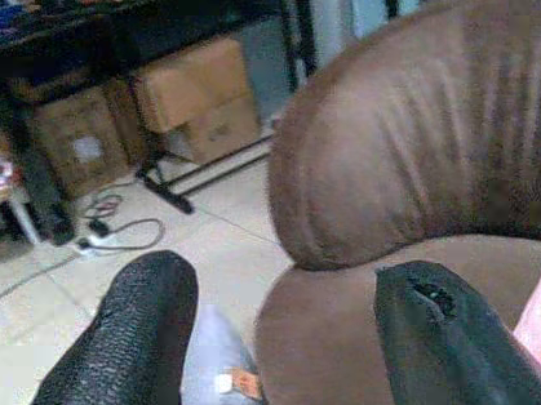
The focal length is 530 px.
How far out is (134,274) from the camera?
0.08 metres

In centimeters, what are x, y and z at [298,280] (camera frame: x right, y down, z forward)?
(4.5, 12.5, 83.3)

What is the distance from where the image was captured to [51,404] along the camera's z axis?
5.9cm

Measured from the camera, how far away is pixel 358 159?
31.17 inches

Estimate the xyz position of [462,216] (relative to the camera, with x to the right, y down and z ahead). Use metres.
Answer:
(0.306, 0.023, 0.855)

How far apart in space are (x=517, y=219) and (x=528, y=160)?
0.10m

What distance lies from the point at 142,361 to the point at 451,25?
85.5 cm

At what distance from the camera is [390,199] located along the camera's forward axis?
0.82 metres

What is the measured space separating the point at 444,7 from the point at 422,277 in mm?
851

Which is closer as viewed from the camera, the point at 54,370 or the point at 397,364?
the point at 54,370

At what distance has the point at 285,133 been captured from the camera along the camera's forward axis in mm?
801

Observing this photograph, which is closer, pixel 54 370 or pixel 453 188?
pixel 54 370

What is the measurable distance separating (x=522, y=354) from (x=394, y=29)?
0.84 meters

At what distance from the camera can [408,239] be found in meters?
0.86

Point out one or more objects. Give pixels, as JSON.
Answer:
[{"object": "white cable", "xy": [116, 235]}, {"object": "dark table", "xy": [151, 16]}]

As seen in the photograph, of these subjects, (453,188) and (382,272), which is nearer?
(382,272)

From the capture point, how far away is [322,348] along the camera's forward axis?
675 millimetres

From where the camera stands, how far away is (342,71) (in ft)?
2.67
